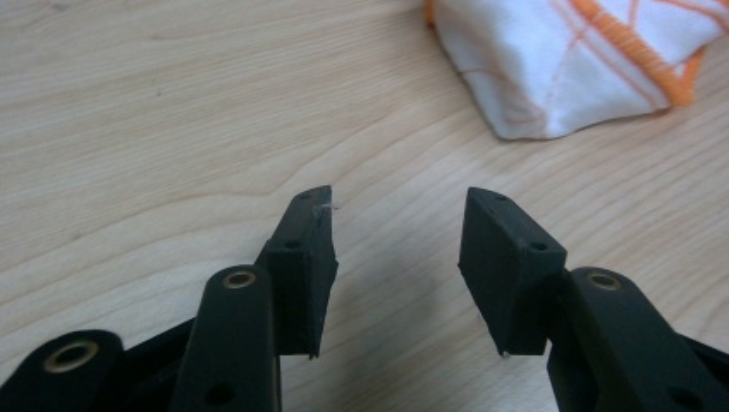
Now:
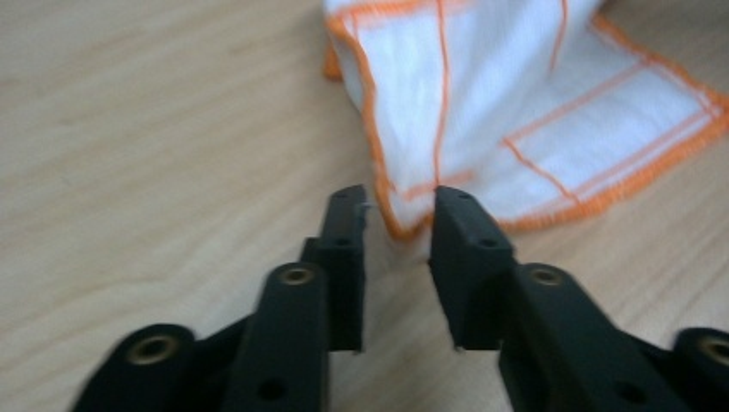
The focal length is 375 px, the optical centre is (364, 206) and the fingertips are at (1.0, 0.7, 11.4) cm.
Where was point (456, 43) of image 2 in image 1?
out of view
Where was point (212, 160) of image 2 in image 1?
[312, 89]
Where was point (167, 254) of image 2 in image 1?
[269, 172]
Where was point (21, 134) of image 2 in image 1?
[110, 44]
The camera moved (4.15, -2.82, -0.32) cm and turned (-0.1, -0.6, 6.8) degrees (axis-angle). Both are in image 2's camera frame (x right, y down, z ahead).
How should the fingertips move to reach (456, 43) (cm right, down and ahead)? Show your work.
Match in image 1: out of view, so can't triangulate
Depth ≈ 14.2 cm
Right of the camera = (x − centre x) × depth ÷ focal length = (456 − 364) × 14.2 ÷ 375 = 3.5 cm
Down from the camera = (y − centre y) × depth ÷ focal length = (43 − 206) × 14.2 ÷ 375 = -6.2 cm
From the fingertips = (right, down, depth) − fingertips = (3.5, -6.2, 14.2) − (1.0, 0.7, 11.4) = (2.5, -6.9, 2.8) cm
Between the fingers? no
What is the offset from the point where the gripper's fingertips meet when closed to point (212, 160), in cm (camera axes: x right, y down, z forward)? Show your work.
Match in image 1: (312, 89)
Lens distortion: small
With the camera's turn undone = (312, 89) rotated by (0.1, 0.6, -6.8) degrees = (302, 95)
Parallax in x = 302 − 212 = 90 px
Pixels from centre = 302 − 364 = -62 px
Depth = (focal length × move right − pixels from centre × move ahead) ÷ parallax = (375 × 4.15 − (-62) × (-0.32)) ÷ 90 = (1556.25 − 19.84) ÷ 90 = 1536.41 ÷ 90 = 17.1 cm
Right of the camera = (x − centre x) × depth ÷ focal length = (212 − 364) × 17.1 ÷ 375 = -6.9 cm
Down from the camera = (y − centre y) × depth ÷ focal length = (160 − 206) × 17.1 ÷ 375 = -2.1 cm
From the fingertips = (right, down, depth) − fingertips = (-6.9, -2.1, 17.1) − (1.0, 0.7, 11.4) = (-7.9, -2.8, 5.7) cm
Between the fingers? no
